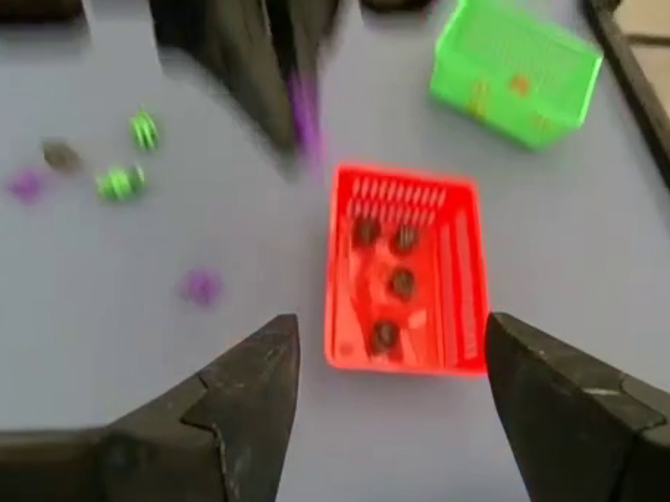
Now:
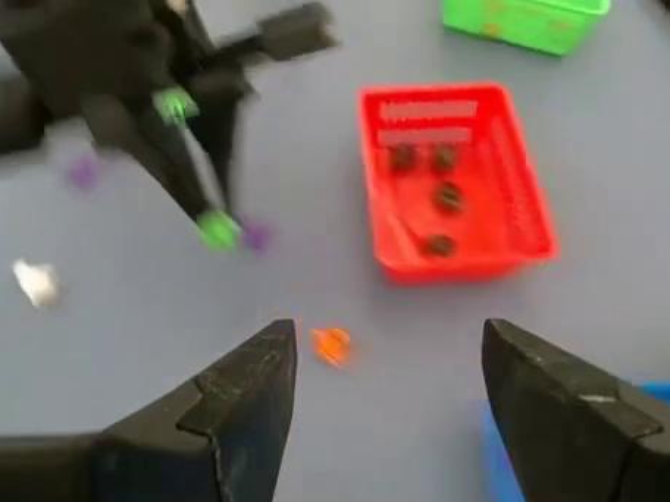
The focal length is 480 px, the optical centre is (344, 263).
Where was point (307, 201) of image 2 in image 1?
[263, 261]
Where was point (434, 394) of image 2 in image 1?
[351, 486]
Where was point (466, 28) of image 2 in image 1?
[452, 102]
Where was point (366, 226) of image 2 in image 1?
[317, 298]
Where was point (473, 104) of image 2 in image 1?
[442, 197]
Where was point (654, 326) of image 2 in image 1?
hidden
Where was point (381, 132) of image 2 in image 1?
[350, 204]
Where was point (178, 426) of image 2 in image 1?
on the gripper
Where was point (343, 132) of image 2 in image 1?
[311, 190]
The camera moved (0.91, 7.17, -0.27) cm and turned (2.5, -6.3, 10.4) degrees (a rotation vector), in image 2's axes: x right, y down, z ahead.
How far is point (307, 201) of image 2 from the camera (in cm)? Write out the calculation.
Match in image 1: (263, 261)
Lens distortion: small
With the camera's turn undone = (263, 261) rotated by (-2.5, 6.3, -10.4) degrees = (319, 292)
Parallax in y = 292 - 201 = 91 px
Pixels from centre = 292 - 263 = 29 px
Depth = (focal length * move down - pixels from centre * move ahead) / parallax = (480 * 7.17 - 29 * (-0.27)) / 91 = (3441.6 - (-7.83)) / 91 = 3449.43 / 91 = 37.9 cm
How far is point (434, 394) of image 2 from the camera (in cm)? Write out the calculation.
Match in image 1: (351, 486)
Lens distortion: small
With the camera's turn undone = (351, 486) rotated by (-2.5, 6.3, -10.4) degrees = (448, 505)
Parallax in y = 505 - 394 = 111 px
Pixels from centre = 505 - 263 = 242 px
Depth = (focal length * move down - pixels from centre * move ahead) / parallax = (480 * 7.17 - 242 * (-0.27)) / 111 = (3441.6 - (-65.34)) / 111 = 3506.94 / 111 = 31.6 cm
